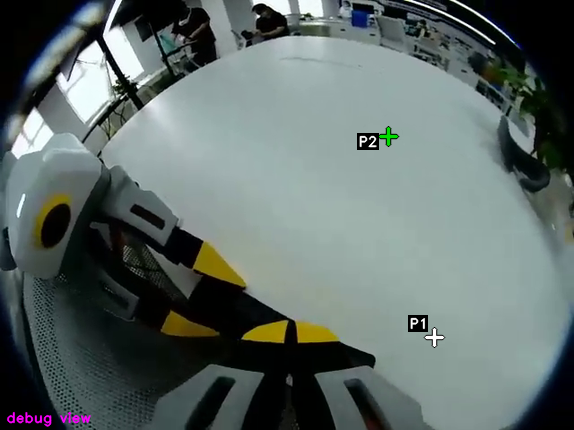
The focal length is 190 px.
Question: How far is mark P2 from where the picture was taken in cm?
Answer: 19.8 centimetres

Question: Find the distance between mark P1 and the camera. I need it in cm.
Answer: 10.6 centimetres

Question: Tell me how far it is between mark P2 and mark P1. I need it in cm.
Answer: 23.3 centimetres

